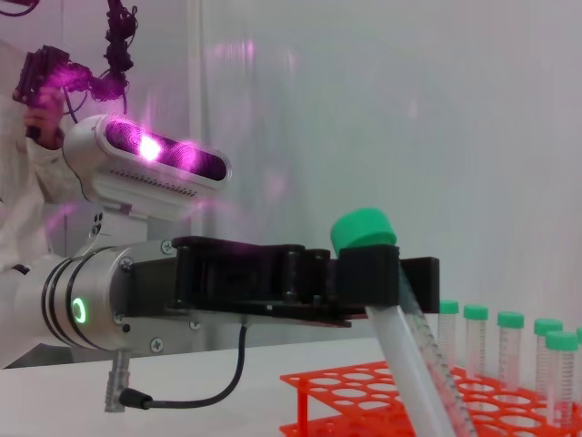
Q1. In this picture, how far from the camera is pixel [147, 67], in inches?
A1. 69.7 inches

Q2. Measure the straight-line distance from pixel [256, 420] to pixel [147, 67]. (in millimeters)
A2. 1480 millimeters

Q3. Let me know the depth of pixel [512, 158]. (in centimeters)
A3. 70.1 centimeters

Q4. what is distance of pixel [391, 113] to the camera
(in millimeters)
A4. 921 millimeters

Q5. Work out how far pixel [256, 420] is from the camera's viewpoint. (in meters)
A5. 0.531 meters

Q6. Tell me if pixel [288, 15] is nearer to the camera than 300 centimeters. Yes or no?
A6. yes

